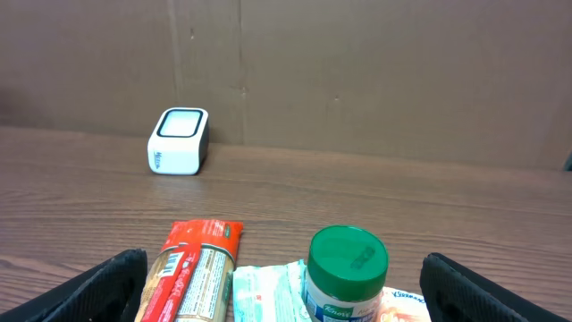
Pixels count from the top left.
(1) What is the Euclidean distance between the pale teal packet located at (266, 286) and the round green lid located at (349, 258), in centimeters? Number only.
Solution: 9.2
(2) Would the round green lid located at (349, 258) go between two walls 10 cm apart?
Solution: yes
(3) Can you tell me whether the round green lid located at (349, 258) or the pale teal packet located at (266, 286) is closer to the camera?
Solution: round green lid
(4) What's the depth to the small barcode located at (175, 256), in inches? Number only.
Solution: 11.3
